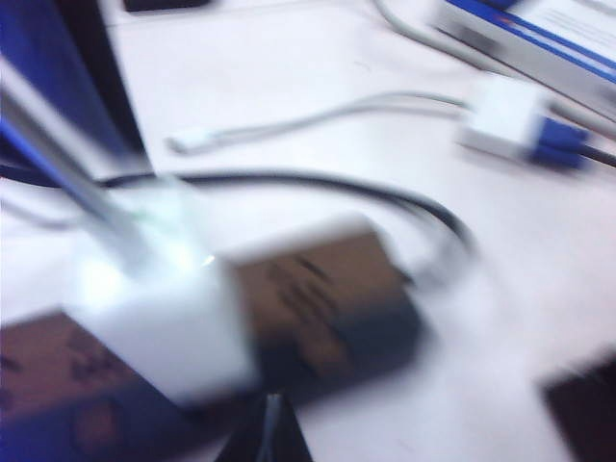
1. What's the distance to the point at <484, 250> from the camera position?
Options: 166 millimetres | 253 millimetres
253 millimetres
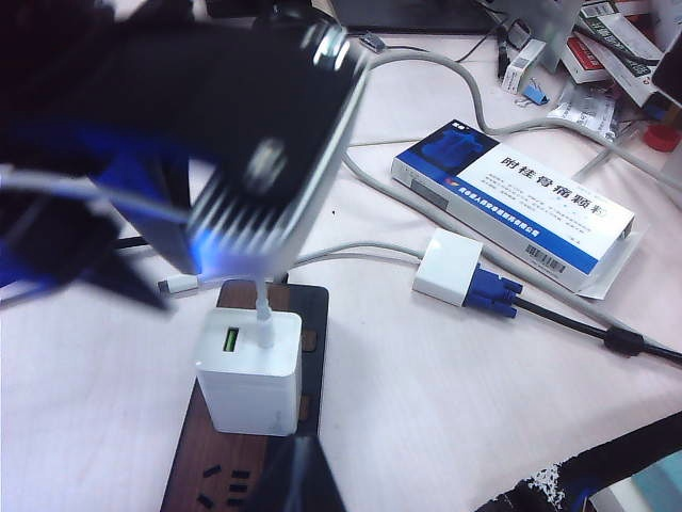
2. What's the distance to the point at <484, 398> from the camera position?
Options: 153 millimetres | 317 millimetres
317 millimetres
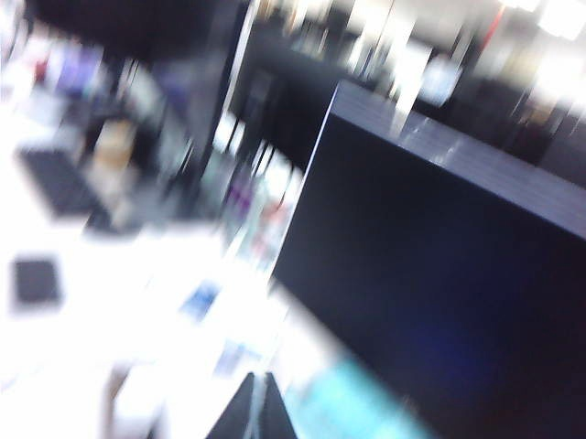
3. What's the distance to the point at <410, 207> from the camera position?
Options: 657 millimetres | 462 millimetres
462 millimetres
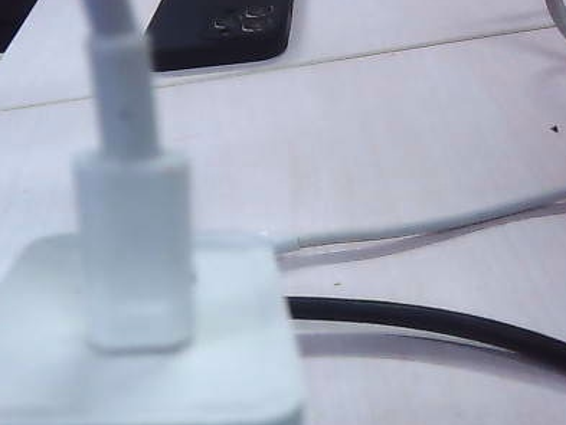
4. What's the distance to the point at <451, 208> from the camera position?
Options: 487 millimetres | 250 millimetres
250 millimetres
